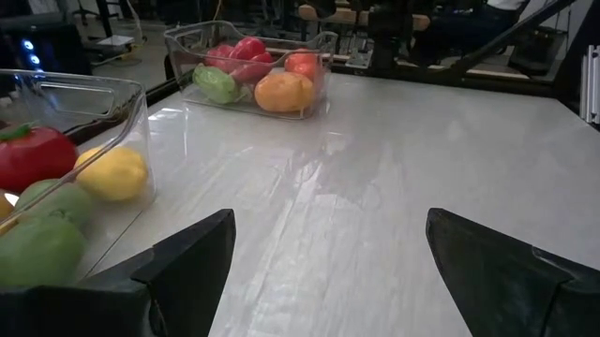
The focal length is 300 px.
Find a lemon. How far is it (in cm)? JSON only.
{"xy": [113, 178], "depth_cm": 26.0}
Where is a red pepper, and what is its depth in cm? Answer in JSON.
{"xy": [38, 151], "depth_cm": 25.7}
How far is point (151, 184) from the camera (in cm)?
31.5
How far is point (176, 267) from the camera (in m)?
0.068
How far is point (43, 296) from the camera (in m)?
0.038
